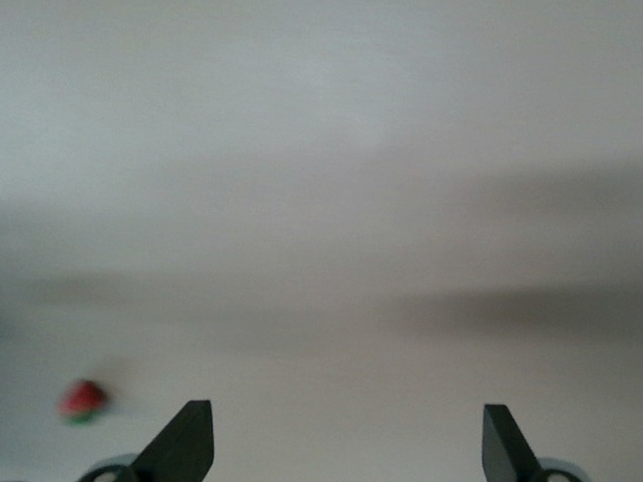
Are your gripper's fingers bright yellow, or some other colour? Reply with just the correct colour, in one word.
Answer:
Black
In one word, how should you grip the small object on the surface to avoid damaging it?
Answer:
Gently
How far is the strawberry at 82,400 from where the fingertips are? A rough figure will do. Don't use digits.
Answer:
thirty-six centimetres
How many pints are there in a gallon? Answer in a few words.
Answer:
Eight pints
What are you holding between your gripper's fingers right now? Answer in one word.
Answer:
Nothing
